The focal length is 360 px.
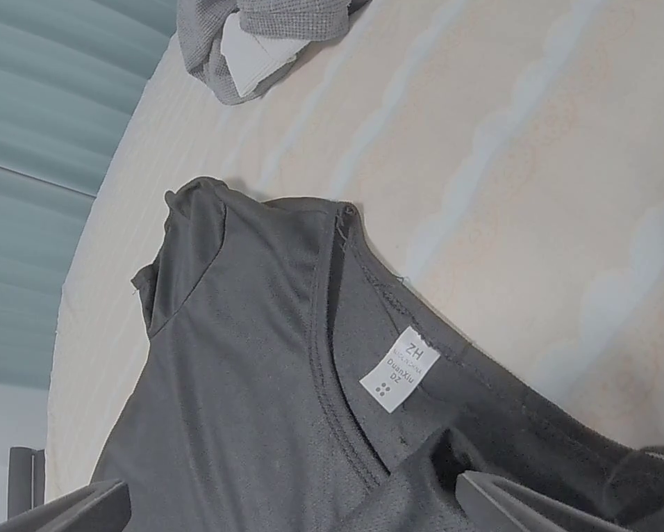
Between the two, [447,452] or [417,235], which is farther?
[417,235]

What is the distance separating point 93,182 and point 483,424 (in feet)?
5.795

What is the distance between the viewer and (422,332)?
0.473 ft

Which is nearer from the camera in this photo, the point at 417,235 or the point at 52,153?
the point at 417,235

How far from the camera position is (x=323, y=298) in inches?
7.24

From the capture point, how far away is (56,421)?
0.790m

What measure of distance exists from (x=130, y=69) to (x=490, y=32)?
1508mm

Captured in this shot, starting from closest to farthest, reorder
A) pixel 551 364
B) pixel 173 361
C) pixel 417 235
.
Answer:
pixel 551 364, pixel 417 235, pixel 173 361

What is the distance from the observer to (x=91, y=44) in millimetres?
1076

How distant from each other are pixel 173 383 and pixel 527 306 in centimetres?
26.9

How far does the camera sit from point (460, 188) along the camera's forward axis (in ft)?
0.508

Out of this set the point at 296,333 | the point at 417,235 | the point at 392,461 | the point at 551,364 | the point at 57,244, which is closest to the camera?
the point at 551,364

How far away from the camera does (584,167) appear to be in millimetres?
119

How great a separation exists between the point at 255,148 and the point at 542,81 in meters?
0.224

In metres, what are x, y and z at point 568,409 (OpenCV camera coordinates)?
(0.078, 0.044, 0.101)

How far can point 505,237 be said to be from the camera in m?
0.135

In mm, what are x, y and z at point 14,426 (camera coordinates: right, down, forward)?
(-2072, 1022, 1663)

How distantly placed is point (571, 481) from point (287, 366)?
0.143m

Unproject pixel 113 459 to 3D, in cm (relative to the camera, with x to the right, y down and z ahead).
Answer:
(-26.4, 23.4, 35.2)

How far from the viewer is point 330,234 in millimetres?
190

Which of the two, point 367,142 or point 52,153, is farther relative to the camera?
point 52,153

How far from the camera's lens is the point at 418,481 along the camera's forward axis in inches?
4.35

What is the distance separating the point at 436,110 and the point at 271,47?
0.554ft
